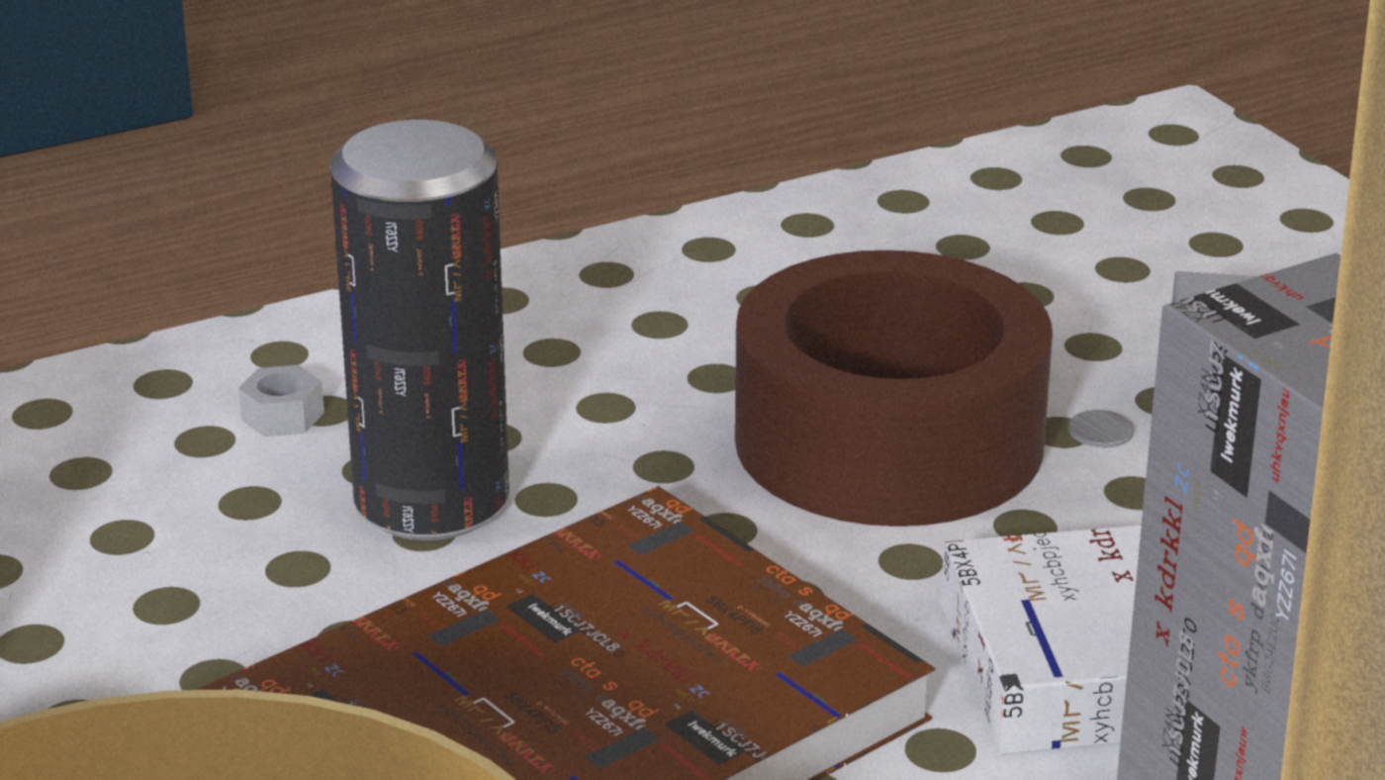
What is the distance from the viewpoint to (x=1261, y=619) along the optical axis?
757 mm

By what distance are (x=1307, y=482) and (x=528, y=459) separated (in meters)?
0.355

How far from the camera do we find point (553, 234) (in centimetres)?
280.1

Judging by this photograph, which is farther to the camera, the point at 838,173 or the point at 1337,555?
the point at 838,173

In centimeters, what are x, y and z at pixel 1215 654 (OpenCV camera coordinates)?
(14.2, 7.2, 78.0)

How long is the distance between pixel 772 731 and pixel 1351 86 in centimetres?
239.6

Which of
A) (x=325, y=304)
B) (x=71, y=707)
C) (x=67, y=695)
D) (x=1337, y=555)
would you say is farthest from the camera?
(x=325, y=304)

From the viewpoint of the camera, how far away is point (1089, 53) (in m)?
3.173

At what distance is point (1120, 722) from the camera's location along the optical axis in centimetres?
86.6

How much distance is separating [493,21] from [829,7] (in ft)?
1.258

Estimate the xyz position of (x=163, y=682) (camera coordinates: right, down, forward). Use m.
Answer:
(-0.165, 0.091, 0.896)

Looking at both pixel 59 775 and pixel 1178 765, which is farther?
pixel 1178 765

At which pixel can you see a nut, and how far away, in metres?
(281, 400), 1.017 metres

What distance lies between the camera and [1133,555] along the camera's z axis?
0.913 m

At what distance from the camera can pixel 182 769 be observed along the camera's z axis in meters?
0.709

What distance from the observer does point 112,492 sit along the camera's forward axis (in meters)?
0.991

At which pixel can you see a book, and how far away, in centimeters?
(622, 658), 87.4 centimeters

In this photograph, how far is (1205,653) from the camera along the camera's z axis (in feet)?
2.572

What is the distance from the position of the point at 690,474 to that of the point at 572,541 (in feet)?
0.274
